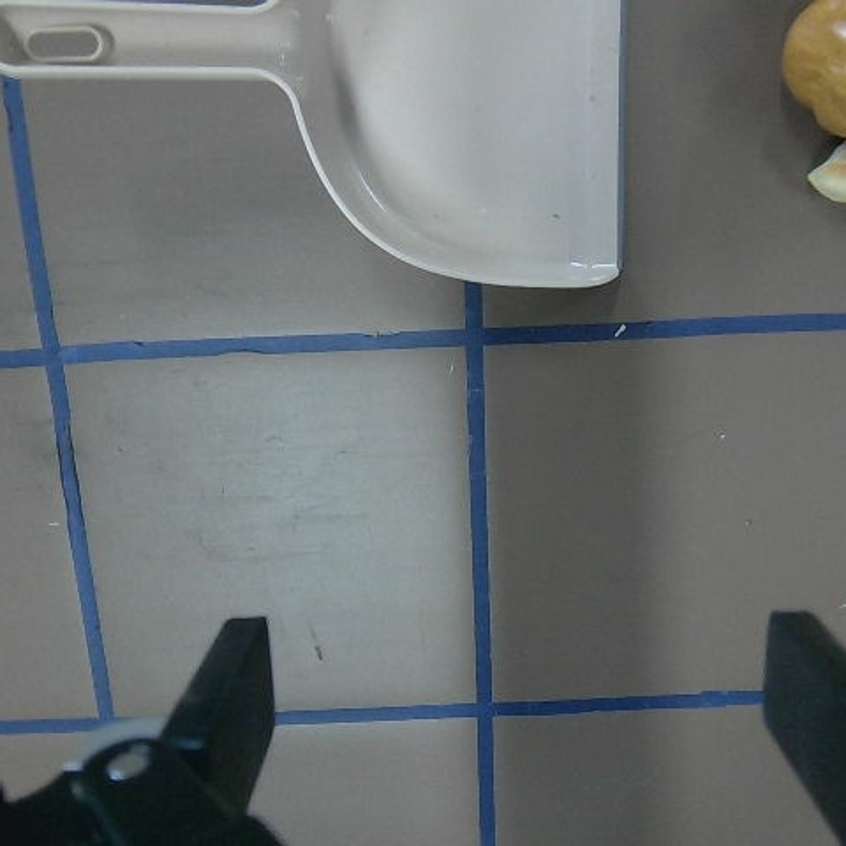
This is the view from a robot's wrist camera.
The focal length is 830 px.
(1) In the eye-in-hand camera, how far vertically is the dustpan from the gripper's approach line (mm)?
Solution: up 137
(2) remaining gripper advance to the dustpan (mm)? Just the number.
Solution: 312
(3) how far sideways is the dustpan from the tool tip
Give it in mm.
Solution: left 19
